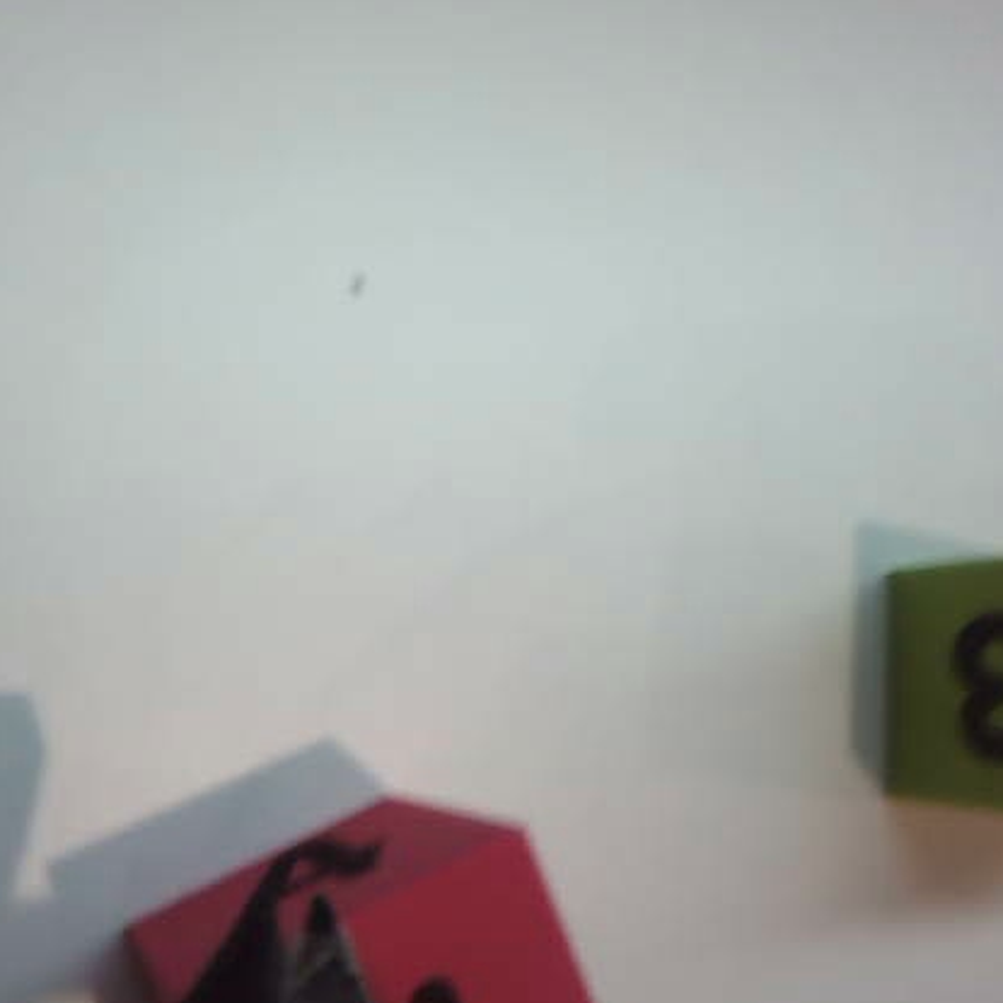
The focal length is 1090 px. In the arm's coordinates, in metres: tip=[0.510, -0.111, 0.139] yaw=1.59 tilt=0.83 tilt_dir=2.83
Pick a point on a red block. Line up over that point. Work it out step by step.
Red block: pixel (453, 907)
Going straight down, the gripper lands at: (141, 870)
Offset right in the image ≈ 0.033 m
Offset up in the image ≈ -0.001 m
Image right, in the arm's axes = (cos(yaw), sin(yaw)) = (cos(1.59), sin(1.59)) = (-0.019, 1.000)
Image up, in the arm's axes = (-sin(yaw), cos(yaw)) = (-1.000, -0.019)
Move = offset right × image right + offset up × image up = 0.033 × (-0.019, 1.000) + (-0.001) × (-1.000, -0.019) = (0.000, 0.033) m
Target = tip + move = (0.510, -0.111) + (0.000, 0.033) = (0.510, -0.078) m
Length of the move = √(0.000² + 0.033²) = 0.033 m
Lined up already (within 0.02 m)? 0.033 ≥ 0.02, so no
